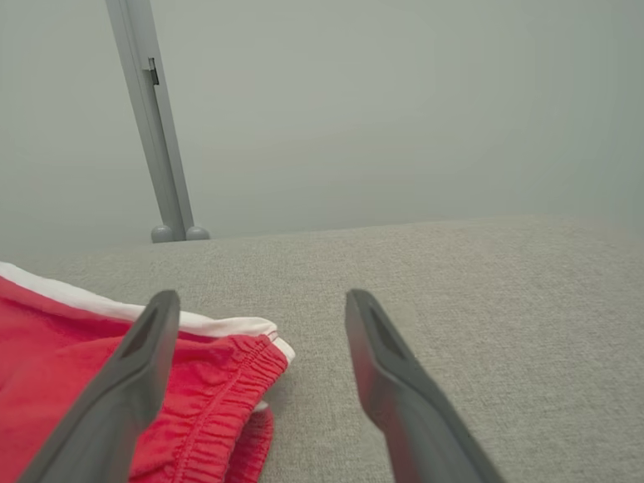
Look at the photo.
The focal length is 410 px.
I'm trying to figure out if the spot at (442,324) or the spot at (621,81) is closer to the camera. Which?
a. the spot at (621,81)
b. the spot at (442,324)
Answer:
b
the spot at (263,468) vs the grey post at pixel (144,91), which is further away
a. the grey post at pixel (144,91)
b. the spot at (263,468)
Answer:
a
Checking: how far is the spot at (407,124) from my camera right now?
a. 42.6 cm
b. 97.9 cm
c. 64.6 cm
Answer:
c
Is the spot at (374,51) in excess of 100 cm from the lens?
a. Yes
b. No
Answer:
b
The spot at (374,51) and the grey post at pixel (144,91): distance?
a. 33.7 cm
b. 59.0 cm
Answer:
a
